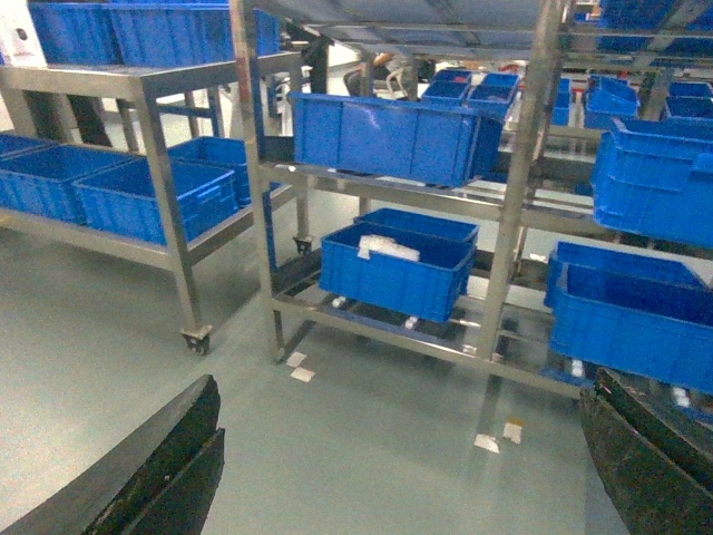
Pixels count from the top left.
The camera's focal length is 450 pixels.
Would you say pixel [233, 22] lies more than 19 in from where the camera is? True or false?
True.
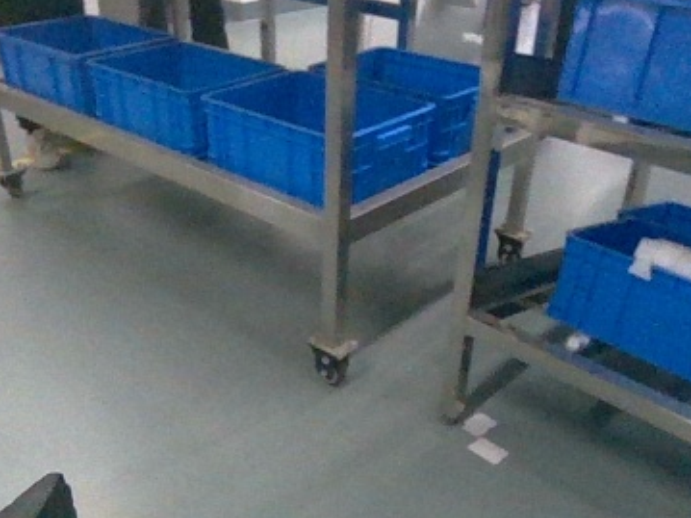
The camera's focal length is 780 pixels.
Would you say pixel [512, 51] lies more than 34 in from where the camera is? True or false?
True.
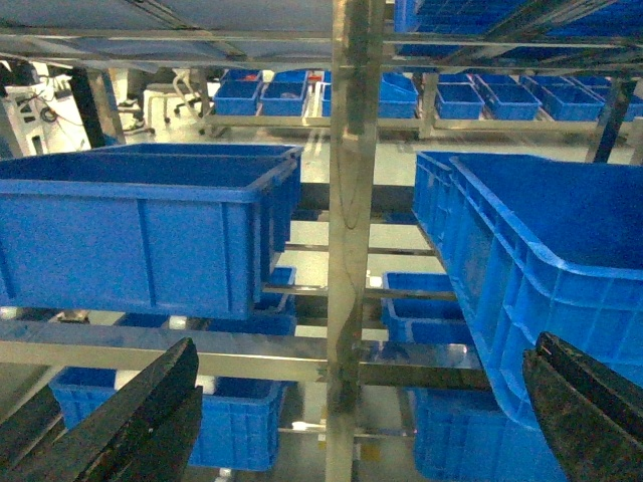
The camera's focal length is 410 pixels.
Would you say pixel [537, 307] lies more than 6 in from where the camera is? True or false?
True.
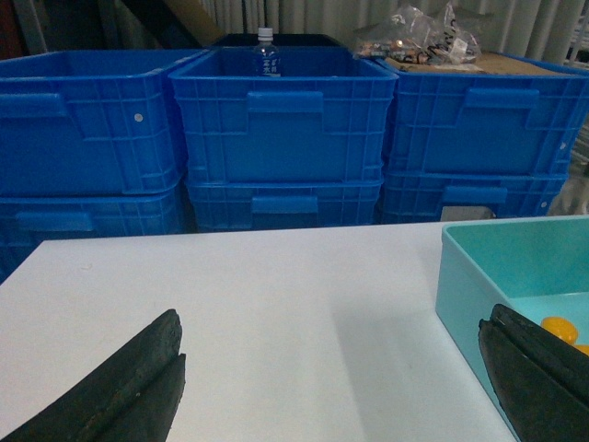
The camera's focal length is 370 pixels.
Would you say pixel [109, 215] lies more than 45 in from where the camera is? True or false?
False.
